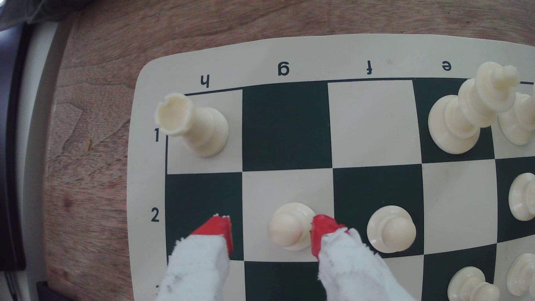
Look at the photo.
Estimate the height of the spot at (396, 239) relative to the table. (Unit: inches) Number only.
1.2
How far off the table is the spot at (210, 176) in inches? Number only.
0.0
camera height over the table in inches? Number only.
5.5
